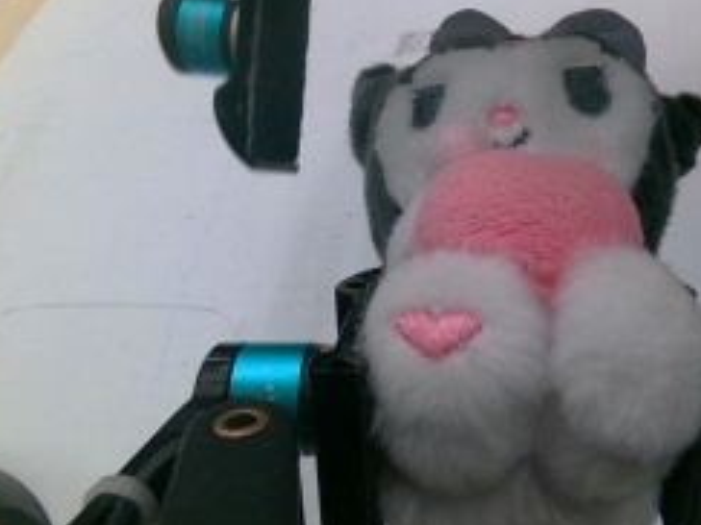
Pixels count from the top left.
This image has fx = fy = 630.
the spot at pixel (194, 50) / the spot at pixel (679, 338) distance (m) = 0.110
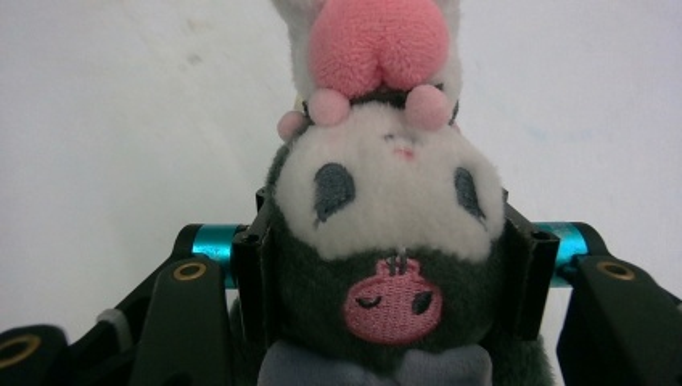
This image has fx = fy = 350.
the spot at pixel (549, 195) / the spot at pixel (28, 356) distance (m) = 0.210
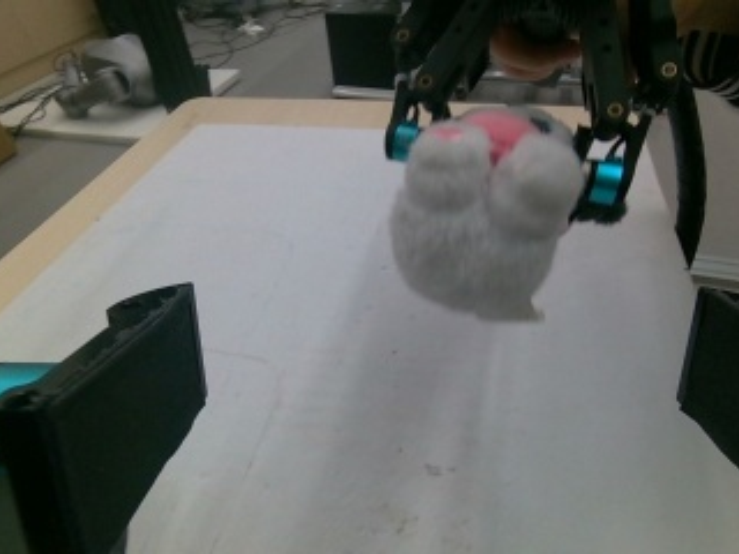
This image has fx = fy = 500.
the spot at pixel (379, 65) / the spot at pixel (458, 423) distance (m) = 2.145
